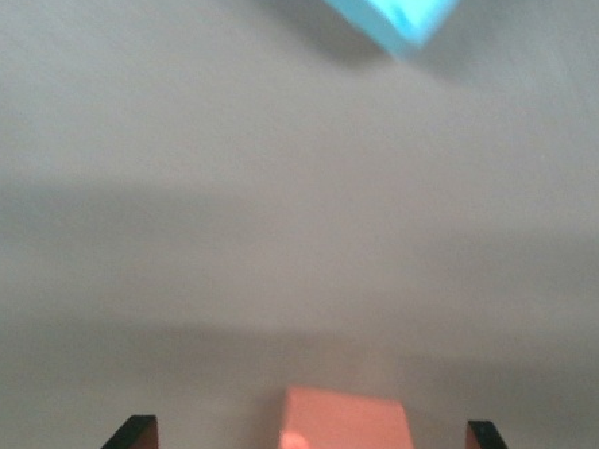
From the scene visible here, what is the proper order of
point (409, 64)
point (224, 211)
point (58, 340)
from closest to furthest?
point (409, 64) < point (224, 211) < point (58, 340)

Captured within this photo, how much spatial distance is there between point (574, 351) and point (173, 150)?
0.233 m

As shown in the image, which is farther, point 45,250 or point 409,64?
point 45,250

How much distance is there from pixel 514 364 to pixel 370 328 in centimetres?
8.1

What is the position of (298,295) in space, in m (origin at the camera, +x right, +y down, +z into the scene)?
(0.000, 0.037, 0.272)

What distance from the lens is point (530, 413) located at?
274 millimetres

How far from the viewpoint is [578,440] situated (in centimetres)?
27.5

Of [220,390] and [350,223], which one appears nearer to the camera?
[350,223]

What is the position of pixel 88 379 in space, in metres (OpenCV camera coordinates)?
(-0.114, 0.084, 0.289)

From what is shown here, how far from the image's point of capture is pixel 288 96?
25.4cm

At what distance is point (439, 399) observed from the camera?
276 millimetres

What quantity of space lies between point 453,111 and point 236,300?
0.144 metres

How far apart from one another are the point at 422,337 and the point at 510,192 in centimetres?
8.8

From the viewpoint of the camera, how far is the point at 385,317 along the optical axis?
0.270 m

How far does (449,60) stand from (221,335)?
7.05 inches

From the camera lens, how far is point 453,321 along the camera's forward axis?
0.268 meters

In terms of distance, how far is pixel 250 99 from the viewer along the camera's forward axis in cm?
25.5

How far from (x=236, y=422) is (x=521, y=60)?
0.238 meters

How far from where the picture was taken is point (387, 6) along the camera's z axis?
0.588ft

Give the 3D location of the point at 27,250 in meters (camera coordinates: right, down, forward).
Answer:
(-0.138, 0.013, 0.278)

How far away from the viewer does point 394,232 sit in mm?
261

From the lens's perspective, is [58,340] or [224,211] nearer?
[224,211]

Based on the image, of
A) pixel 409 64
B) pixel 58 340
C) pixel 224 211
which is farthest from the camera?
pixel 58 340
